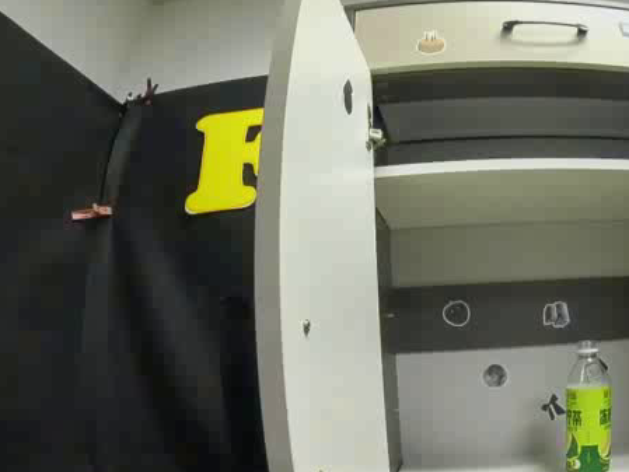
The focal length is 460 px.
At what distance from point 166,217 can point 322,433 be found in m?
0.94

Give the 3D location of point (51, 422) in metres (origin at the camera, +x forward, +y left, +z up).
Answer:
(0.763, 0.593, -0.392)

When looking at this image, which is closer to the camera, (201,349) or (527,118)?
(527,118)

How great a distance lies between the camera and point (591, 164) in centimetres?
45.6

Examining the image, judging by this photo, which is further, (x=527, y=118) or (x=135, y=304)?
(x=135, y=304)

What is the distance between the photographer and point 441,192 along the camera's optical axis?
57.2 centimetres

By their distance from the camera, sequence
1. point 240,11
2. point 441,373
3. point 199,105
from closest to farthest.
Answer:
point 441,373
point 199,105
point 240,11

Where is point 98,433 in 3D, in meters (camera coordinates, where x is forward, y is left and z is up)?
(0.872, 0.537, -0.473)

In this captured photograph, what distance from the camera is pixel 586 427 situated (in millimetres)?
434

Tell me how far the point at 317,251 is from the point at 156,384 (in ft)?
2.77

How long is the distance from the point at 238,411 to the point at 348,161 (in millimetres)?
743

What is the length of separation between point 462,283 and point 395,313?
12.4cm

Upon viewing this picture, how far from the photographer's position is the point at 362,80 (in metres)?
0.49

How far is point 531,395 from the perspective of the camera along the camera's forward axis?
612 millimetres

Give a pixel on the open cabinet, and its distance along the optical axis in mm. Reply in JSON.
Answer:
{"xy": [541, 39], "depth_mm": 484}

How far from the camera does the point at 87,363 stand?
3.022 feet

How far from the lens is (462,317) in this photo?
680 mm

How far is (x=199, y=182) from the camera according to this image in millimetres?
1098

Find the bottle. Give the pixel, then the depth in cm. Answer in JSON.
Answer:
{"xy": [587, 416], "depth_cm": 43.6}
